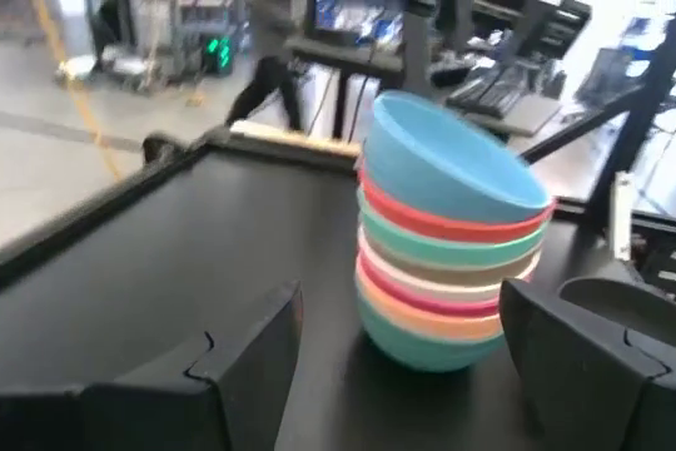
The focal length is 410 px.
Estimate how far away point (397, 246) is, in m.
0.290
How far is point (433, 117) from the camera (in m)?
0.356
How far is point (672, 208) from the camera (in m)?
3.048
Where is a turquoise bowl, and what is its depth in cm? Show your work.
Position in the image: (430, 355)
Edge pixels: (359, 315), (479, 360)
Size in pixels = √((479 - 359)² + (360 - 315)²) = 128 px
True size ≈ 10.9 cm
Depth = focal length × true size / size in pixels = 410 × 10.9 / 128 = 34.9 cm
